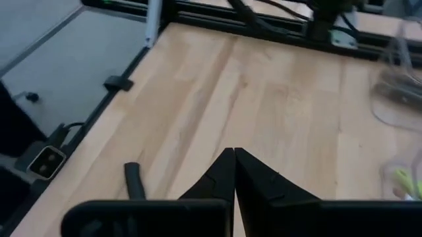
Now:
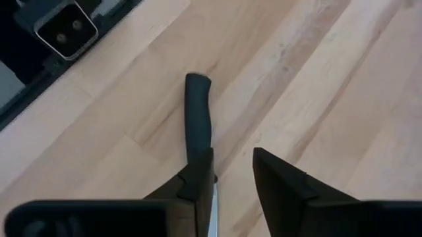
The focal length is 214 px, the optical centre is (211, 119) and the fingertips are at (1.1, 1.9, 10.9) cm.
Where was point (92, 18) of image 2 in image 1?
[61, 148]
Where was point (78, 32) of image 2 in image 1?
[52, 161]
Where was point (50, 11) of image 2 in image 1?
[36, 155]
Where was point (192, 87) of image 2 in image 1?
[128, 172]
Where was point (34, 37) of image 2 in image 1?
[26, 172]
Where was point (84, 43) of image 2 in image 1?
[57, 166]
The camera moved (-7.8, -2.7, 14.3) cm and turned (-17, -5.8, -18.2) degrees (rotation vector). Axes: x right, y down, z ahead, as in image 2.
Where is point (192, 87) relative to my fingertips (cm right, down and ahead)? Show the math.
Same point in image 1: (128, 172)
Lens distortion: small
Without the rotation = (128, 172) rotated by (17, 5.8, 18.2) degrees = (151, 84)
Shift in x = 151 - 192 = -41 px
Pixels from centre = 151 - 211 = -60 px
Depth = (focal length * move right - pixels from centre * move ahead) / shift = (214 * (-7.8) - (-60) * 14.3) / (-41) = (-1669.2 - (-858)) / (-41) = -811.2 / (-41) = 19.8 cm
Right of the camera = (x - centre x) * depth / focal length = (192 - 211) * 19.8 / 214 = -1.8 cm
Down from the camera = (y - centre y) * depth / focal length = (87 - 119) * 19.8 / 214 = -3.0 cm
Offset = (right, down, depth) - fingertips = (-1.8, -3.0, 19.8) - (1.1, 1.9, 10.9) = (-2.9, -4.9, 8.9) cm
If I closed now, would that point be between the fingertips? no
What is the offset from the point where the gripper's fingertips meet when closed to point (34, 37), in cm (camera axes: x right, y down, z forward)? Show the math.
Same point in image 1: (26, 172)
Lens distortion: small
Without the rotation = (26, 172) rotated by (17, 5.8, 18.2) degrees = (62, 54)
Shift in x = 62 - 34 = 28 px
Pixels from centre = 62 - 211 = -149 px
Depth = (focal length * move right - pixels from centre * move ahead) / shift = (214 * (-7.8) - (-149) * 14.3) / 28 = (-1669.2 - (-2130.7)) / 28 = 461.5 / 28 = 16.5 cm
Right of the camera ≈ -13.9 cm
Down from the camera ≈ -6.4 cm
Offset = (right, down, depth) - fingertips = (-13.9, -6.4, 16.5) - (1.1, 1.9, 10.9) = (-15.0, -8.3, 5.6) cm
If I closed now, would that point be between the fingertips? no
